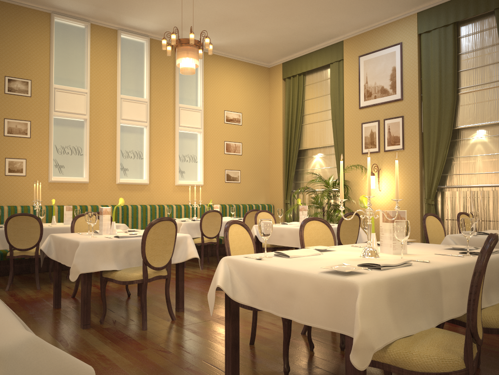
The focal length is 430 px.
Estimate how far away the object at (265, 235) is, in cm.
258.1
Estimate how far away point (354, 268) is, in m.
2.151
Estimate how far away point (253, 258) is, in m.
2.520
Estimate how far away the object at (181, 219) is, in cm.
788.8
